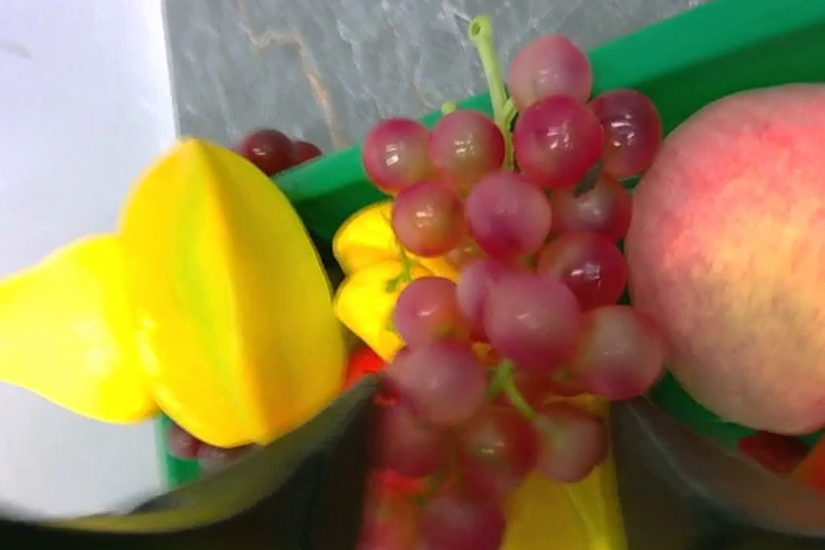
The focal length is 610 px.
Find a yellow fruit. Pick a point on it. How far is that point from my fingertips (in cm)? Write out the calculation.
Where the fingertips would meet: at (492, 386), depth ≈ 14.9 cm
Yellow fruit: at (61, 332), depth ≈ 22.8 cm
Ahead = object depth - fingertip depth = 22.8 - 14.9 = 7.9 cm
Right of the fingertips ≈ -16.3 cm
Down from the fingertips ≈ -1.0 cm
Straight-line distance = sqrt(ahead^2 + right^2 + down^2) = sqrt(7.9^2 + (-16.3)^2 + (-1.0)^2) = 18.1 cm
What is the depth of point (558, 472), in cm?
12.5
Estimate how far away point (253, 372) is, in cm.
17.2
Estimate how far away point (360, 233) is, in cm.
19.0
